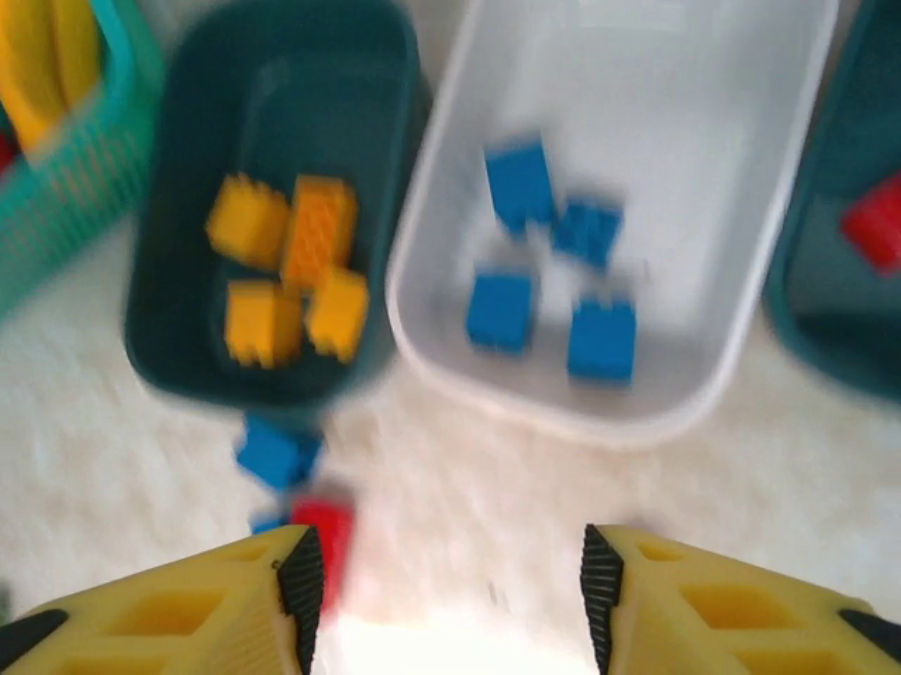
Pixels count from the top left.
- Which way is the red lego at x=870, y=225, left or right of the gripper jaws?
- Right
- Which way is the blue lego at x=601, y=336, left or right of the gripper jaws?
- Right
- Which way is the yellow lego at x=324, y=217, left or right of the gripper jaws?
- Left
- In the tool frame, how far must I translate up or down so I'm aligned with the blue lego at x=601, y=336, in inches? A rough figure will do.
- 2 in down
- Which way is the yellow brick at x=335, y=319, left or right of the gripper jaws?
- Left
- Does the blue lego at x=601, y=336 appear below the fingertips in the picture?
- No
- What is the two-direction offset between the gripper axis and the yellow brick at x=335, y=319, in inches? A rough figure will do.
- 3 in left, then 2 in down
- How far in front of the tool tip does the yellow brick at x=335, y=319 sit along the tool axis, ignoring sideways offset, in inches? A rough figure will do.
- 9 in
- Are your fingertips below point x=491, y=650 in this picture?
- No
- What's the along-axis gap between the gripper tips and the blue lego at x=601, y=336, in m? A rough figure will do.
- 0.18 m
